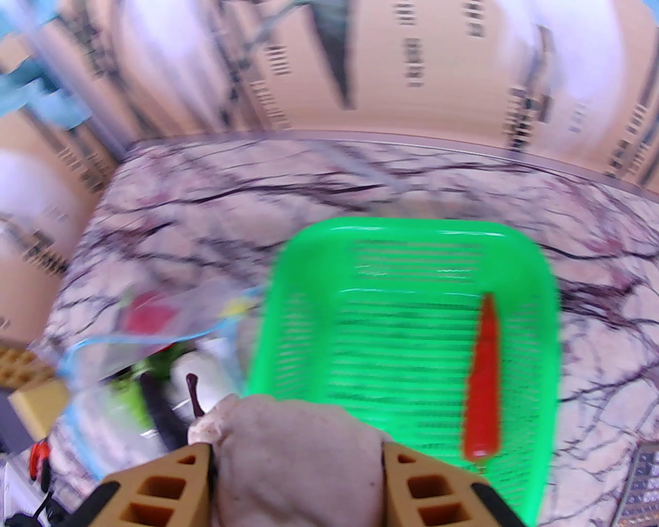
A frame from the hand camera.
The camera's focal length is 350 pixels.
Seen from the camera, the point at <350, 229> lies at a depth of 32.3 centimetres.
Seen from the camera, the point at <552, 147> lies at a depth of 38.9 centimetres.
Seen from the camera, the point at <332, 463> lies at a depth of 7.3 centimetres.
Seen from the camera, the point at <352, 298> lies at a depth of 38.8 centimetres.
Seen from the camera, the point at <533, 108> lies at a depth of 34.8 centimetres.
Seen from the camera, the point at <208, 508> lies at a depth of 6.6 centimetres.
